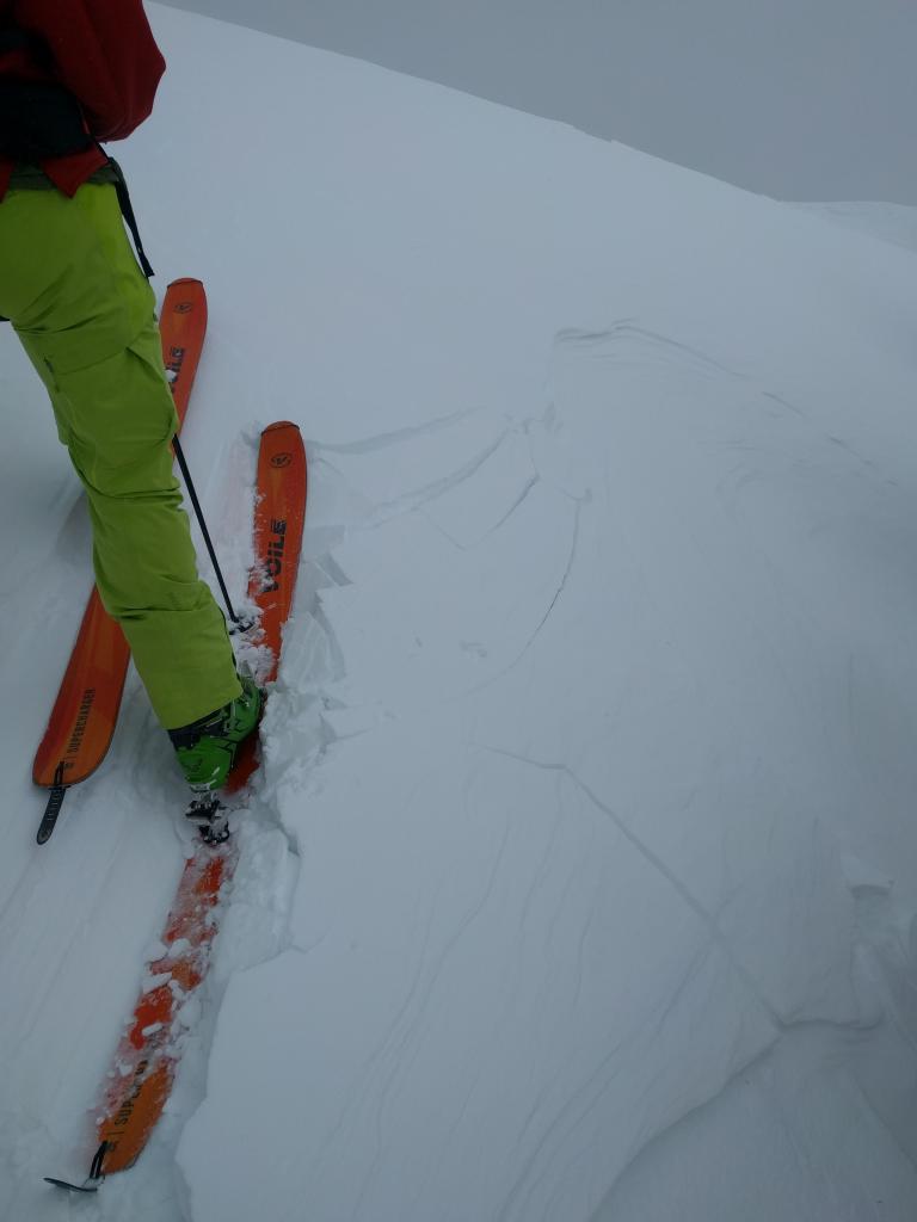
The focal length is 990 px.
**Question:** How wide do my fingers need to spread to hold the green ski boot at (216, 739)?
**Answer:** ~0.3 feet

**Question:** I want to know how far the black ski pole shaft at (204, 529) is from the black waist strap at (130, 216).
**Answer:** ~1.9 feet

